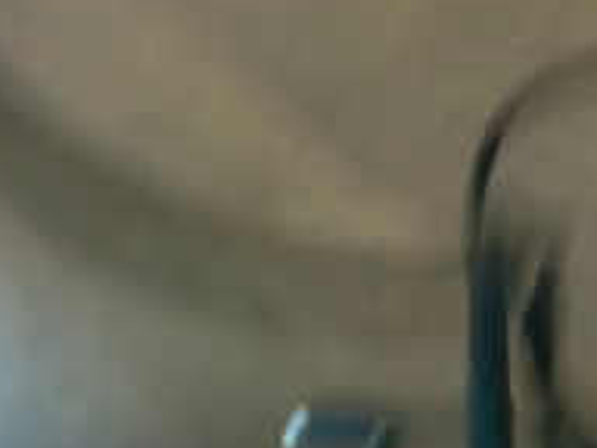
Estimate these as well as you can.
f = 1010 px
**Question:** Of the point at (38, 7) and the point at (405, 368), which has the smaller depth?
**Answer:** the point at (405, 368)

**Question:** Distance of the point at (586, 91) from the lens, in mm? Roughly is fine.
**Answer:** 427 millimeters

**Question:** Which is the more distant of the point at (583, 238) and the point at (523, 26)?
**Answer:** the point at (523, 26)

